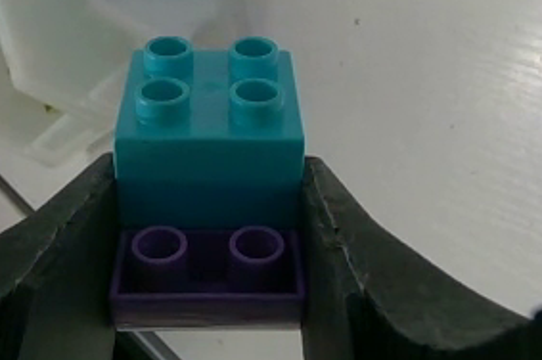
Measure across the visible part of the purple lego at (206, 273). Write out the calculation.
Real size ≈ 1.6 cm
Endpoints: (206, 230), (206, 324)
Apparent size = 324 − 230 = 94 px
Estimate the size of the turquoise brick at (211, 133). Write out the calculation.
Real size ≈ 3.0 cm
Endpoints: (115, 133), (301, 133)
Apparent size = 301 − 115 = 186 px
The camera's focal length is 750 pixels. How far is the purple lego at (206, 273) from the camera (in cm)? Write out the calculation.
Depth = focal length × real size / apparent size = 750 × 1.6 / 94 = 12.8 cm
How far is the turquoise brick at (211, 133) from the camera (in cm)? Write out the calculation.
Depth = focal length × real size / apparent size = 750 × 3.0 / 186 = 12.1 cm
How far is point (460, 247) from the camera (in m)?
0.304
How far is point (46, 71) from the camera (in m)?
0.450
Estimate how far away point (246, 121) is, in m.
0.125
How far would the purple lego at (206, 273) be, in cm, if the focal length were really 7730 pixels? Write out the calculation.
Depth = focal length × real size / apparent size = 7730 × 1.6 / 94 = 131.6 cm
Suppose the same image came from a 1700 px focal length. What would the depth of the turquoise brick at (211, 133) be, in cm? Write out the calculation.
Depth = focal length × real size / apparent size = 1700 × 3.0 / 186 = 27.4 cm
